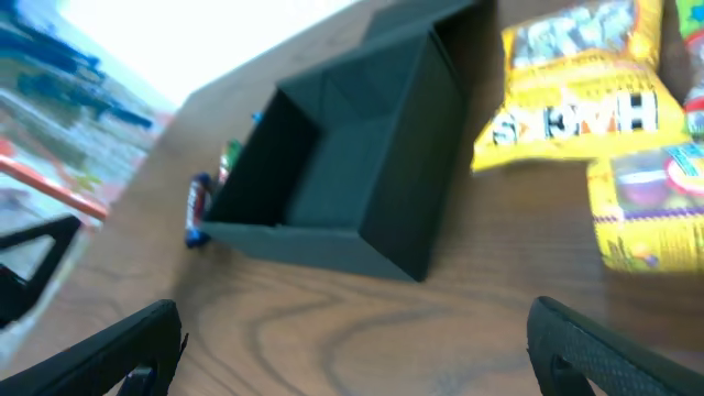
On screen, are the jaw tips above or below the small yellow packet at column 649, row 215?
below
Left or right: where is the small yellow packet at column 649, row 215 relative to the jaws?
right
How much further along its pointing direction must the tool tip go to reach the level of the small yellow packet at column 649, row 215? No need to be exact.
6 centimeters
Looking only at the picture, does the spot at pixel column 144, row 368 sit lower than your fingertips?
yes
